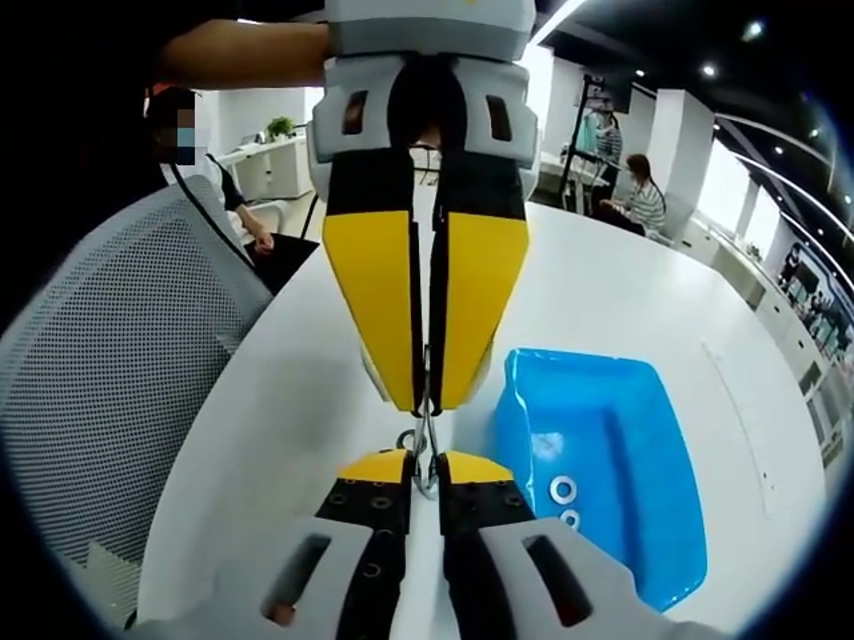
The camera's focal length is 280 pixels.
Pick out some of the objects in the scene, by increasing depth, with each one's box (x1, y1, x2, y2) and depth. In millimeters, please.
- blue plastic tray: [495, 349, 707, 611]; 170 mm
- green potted plant: [267, 116, 294, 141]; 2455 mm
- white cabinet: [268, 137, 312, 199]; 2520 mm
- white cabinet: [232, 153, 270, 201]; 2572 mm

